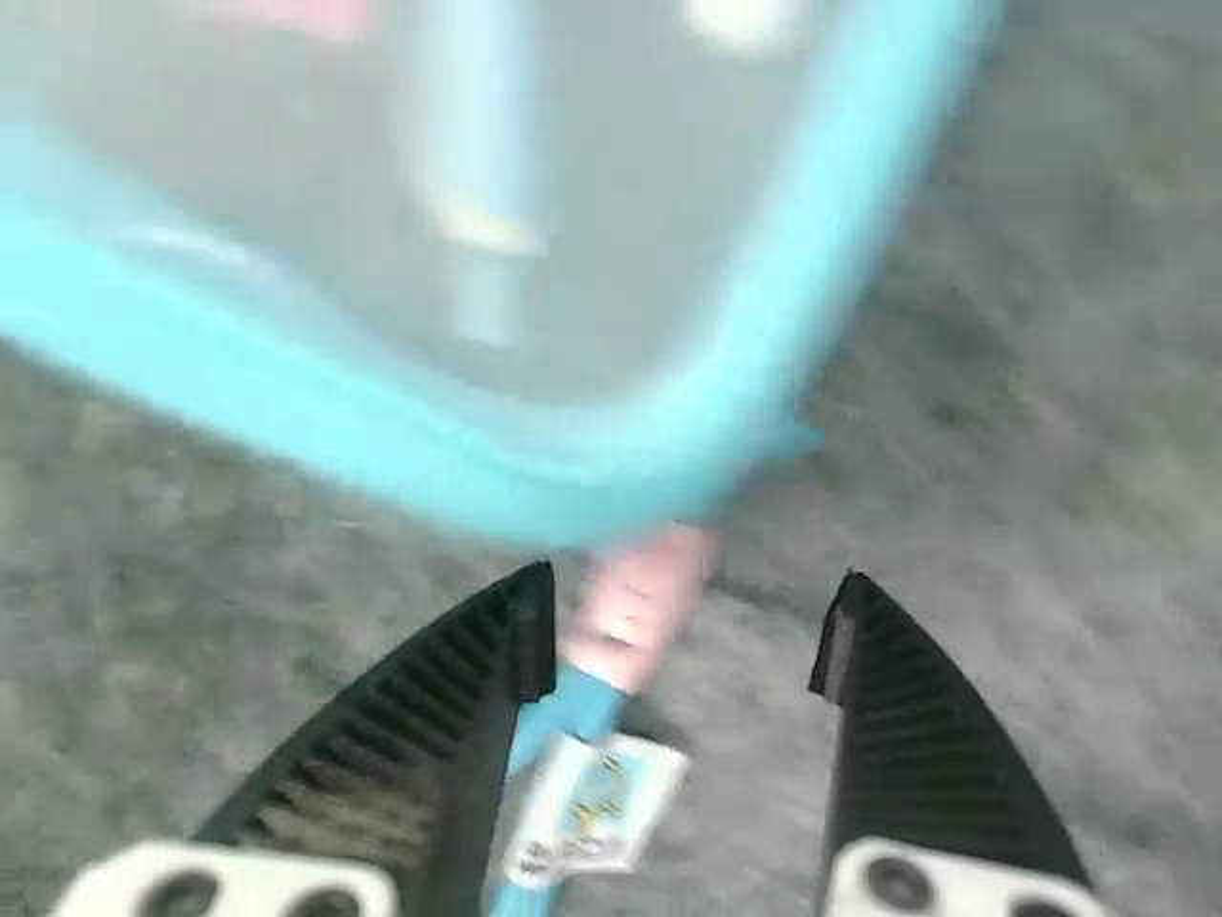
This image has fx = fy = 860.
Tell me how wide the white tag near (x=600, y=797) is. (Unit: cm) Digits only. 2.5
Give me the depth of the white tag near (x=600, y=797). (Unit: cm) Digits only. 16.8
